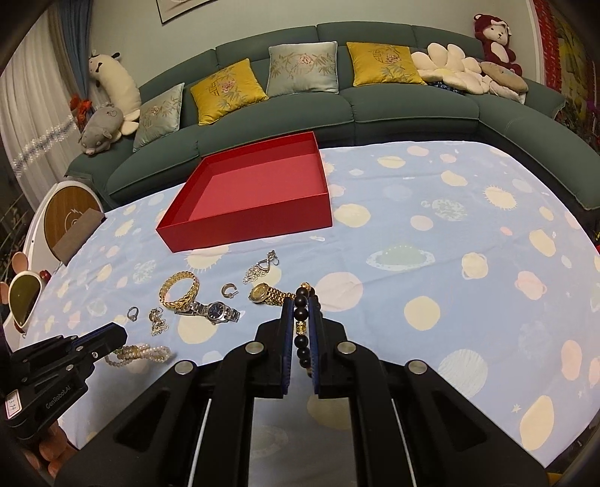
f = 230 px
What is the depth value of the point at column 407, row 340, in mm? That's 166mm.
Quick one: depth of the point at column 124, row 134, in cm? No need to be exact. 112cm from the camera.
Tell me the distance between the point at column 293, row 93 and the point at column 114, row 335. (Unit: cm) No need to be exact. Roughly 135cm in a straight line.
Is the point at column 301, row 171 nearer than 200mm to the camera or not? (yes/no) No
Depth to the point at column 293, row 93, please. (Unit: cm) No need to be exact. 111cm or so.
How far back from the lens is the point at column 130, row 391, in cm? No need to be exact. Maybe 16cm.
